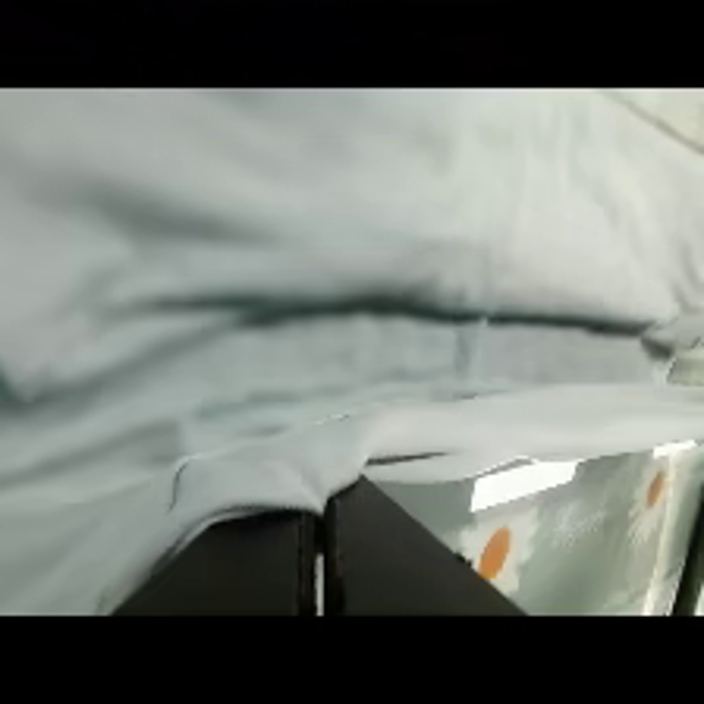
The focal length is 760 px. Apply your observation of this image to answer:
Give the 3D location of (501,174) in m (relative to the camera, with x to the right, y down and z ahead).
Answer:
(0.091, -0.100, 0.395)

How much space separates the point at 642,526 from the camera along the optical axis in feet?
2.346

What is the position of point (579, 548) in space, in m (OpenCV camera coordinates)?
(0.206, 0.151, 0.618)

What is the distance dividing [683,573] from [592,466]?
0.366 metres

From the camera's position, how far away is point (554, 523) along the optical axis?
0.570 m

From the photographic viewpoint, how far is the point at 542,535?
1.838ft

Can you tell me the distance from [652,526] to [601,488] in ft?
0.520

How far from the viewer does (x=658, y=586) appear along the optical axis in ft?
2.629

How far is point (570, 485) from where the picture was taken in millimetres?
573

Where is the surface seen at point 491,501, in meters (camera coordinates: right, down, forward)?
(0.107, 0.089, 0.491)

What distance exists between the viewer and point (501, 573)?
0.527 metres

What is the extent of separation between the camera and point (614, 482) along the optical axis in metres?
0.635

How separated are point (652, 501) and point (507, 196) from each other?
1.427ft

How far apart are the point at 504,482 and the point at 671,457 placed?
306mm

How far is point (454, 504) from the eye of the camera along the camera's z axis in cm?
45.8

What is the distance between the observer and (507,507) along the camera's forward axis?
509 mm
